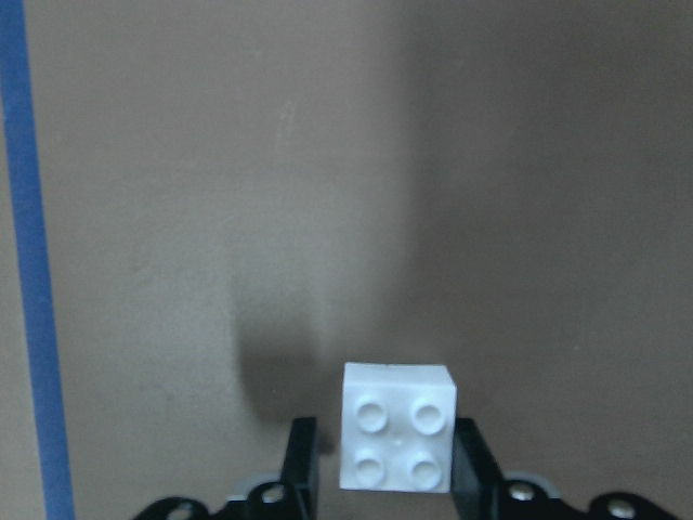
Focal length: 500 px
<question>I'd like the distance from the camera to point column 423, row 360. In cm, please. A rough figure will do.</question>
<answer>From where the picture was taken, point column 423, row 360 is about 17 centimeters away.</answer>
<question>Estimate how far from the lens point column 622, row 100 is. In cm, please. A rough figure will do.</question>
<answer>From where the picture was taken, point column 622, row 100 is about 16 centimeters away.</answer>
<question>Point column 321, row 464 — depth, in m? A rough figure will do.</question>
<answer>The z-distance from the camera to point column 321, row 464 is 0.18 meters.</answer>
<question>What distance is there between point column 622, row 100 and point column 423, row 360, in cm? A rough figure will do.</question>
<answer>The segment joining point column 622, row 100 and point column 423, row 360 has a length of 11 centimeters.</answer>
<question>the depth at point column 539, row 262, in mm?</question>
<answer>Seen from the camera, point column 539, row 262 lies at a depth of 163 millimeters.</answer>
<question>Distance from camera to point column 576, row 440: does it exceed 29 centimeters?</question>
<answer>No.</answer>
